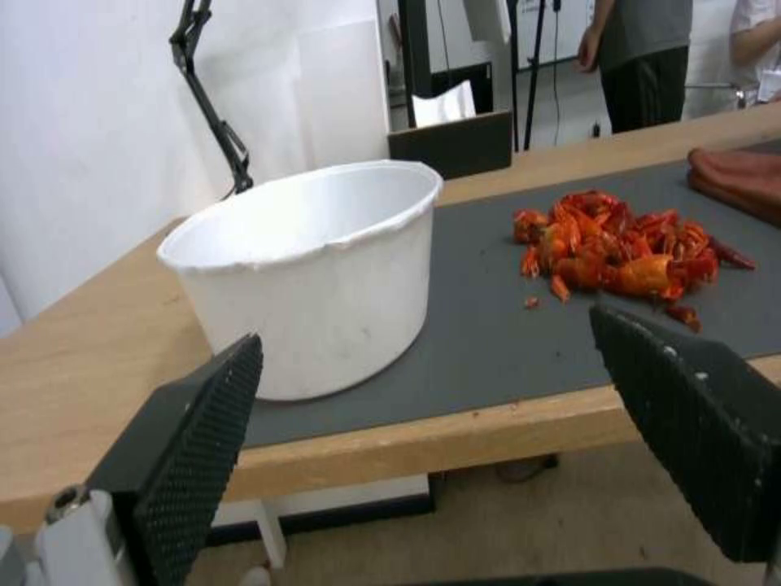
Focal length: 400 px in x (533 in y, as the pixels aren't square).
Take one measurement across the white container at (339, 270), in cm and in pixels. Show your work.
Real size ≈ 17.7 cm
Edges: (203, 329), (432, 231)
Size in the image = √((432 - 203)² + (329 - 231)²) = 249 px
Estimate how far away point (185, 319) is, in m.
0.450
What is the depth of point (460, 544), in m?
1.063
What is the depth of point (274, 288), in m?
0.247
